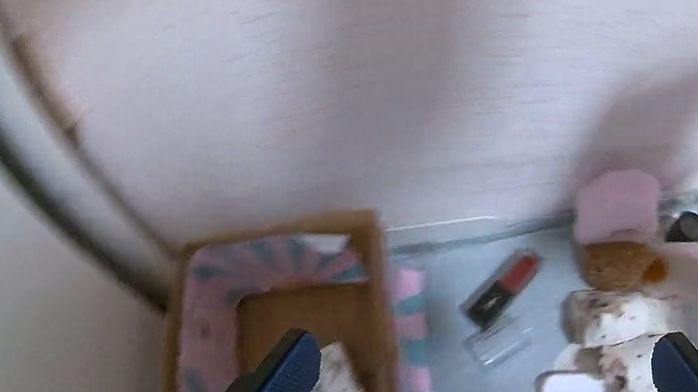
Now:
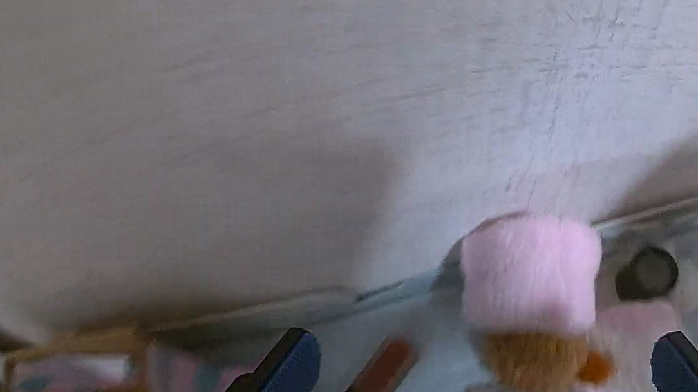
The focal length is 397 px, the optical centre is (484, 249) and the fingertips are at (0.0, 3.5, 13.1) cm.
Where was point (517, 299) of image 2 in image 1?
[611, 220]
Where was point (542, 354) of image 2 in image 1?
[625, 257]
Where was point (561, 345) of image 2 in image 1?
[637, 251]
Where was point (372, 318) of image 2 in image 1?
[511, 241]
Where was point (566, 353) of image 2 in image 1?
[639, 257]
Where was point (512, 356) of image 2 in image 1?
[604, 260]
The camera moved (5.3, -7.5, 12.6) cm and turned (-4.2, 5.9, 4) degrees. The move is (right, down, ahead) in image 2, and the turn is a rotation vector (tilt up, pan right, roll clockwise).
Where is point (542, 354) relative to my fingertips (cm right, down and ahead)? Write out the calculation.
Match in image 1: (625, 257)
Lens distortion: small
Without the rotation = (625, 257) rotated by (4.2, -5.9, -4) degrees = (580, 220)
Disparity in y = 220 - 354 = -134 px
Pixels from centre = 220 - 249 = -29 px
Depth = (focal length × move down - pixels from centre × move ahead) / disparity = (397 × (-7.5) - (-29) × 12.6) / (-134) = (-2977.5 - (-365.4)) / (-134) = -2612.1 / (-134) = 19.5 cm
Right of the camera ≈ 2.9 cm
Down from the camera ≈ 5.4 cm
Offset = (right, down, depth) - fingertips = (2.9, 5.4, 19.5) - (0.0, 3.5, 13.1) = (2.9, 1.9, 6.4) cm
Between the fingers? no
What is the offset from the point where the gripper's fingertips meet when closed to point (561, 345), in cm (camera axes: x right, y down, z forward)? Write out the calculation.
Match in image 1: (637, 251)
Lens distortion: small
Without the rotation = (637, 251) rotated by (4.2, -5.9, -4) degrees = (591, 213)
Disparity in y = 213 - 345 = -132 px
Pixels from centre = 213 - 249 = -36 px
Depth = (focal length × move down - pixels from centre × move ahead) / disparity = (397 × (-7.5) - (-36) × 12.6) / (-132) = (-2977.5 - (-453.6)) / (-132) = -2523.9 / (-132) = 19.1 cm
Right of the camera ≈ 3.9 cm
Down from the camera ≈ 4.8 cm
Offset = (right, down, depth) - fingertips = (3.9, 4.8, 19.1) - (0.0, 3.5, 13.1) = (3.9, 1.3, 6.0) cm
Between the fingers? no
